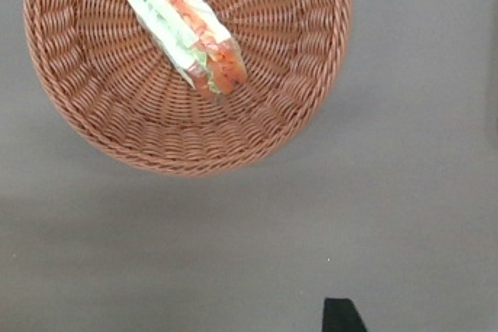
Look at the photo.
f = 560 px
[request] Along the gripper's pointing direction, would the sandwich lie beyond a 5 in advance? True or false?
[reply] True
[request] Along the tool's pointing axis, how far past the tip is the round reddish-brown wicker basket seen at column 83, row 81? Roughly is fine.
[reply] 16 in
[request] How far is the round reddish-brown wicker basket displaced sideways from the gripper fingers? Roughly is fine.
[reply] 4 in left
